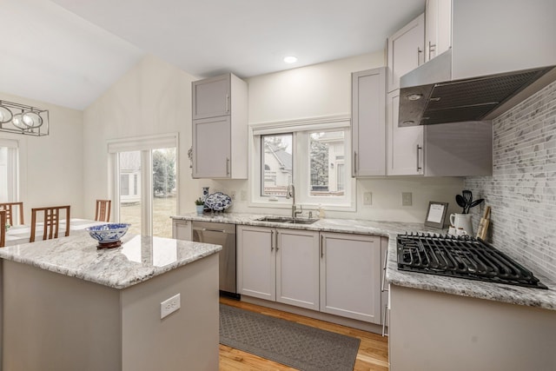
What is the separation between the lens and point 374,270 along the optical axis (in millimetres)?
2201

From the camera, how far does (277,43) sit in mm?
2625

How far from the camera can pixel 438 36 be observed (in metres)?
1.52

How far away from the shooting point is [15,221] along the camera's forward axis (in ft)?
13.3

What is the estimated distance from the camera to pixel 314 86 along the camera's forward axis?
3.04m

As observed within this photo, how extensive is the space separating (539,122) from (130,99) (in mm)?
5052

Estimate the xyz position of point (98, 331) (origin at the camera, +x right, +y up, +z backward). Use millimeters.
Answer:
(-762, -620, -1125)

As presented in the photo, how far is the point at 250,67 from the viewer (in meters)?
3.13

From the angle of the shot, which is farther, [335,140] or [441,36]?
[335,140]

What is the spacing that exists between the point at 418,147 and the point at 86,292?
2.34 metres

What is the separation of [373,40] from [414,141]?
1098 mm

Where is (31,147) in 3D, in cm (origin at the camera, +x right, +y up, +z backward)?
(-402, 62, -432)

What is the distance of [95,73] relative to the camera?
14.3ft

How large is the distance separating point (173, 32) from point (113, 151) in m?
3.09

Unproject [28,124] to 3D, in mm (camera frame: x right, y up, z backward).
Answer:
(-2791, 680, -2961)

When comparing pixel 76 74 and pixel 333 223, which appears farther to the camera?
pixel 76 74

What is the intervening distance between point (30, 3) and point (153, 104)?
1685 mm

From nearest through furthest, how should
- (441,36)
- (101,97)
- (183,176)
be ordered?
(441,36), (183,176), (101,97)

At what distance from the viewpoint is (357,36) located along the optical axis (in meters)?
2.46

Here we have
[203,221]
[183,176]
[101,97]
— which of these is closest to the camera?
[203,221]

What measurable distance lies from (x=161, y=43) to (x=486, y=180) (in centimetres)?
306

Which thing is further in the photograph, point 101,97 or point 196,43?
point 101,97

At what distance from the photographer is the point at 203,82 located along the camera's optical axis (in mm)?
3301
